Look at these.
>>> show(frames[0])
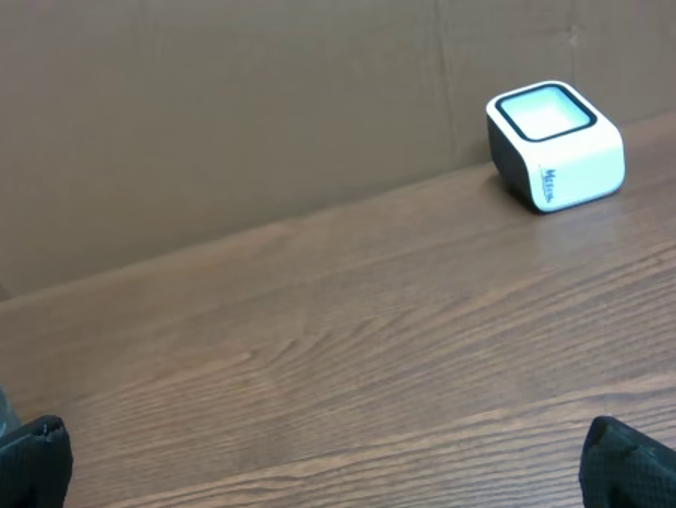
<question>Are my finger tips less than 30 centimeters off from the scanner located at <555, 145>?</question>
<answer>nope</answer>
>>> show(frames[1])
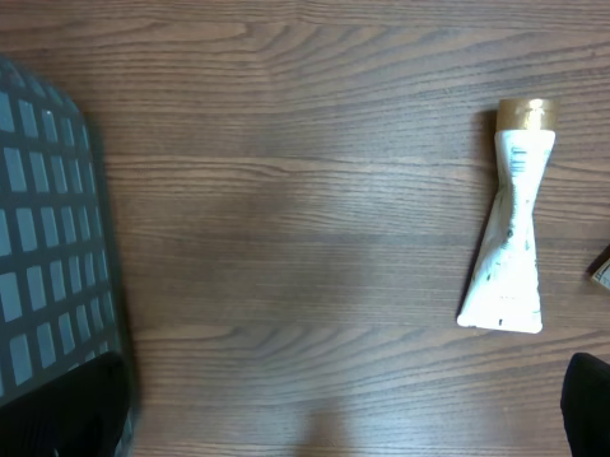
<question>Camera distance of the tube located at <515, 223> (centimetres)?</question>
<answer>35.5</answer>
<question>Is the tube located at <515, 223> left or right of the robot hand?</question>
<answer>right</answer>
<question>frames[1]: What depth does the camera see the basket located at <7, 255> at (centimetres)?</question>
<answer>23.3</answer>
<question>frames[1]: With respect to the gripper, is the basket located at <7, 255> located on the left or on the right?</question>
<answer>left</answer>
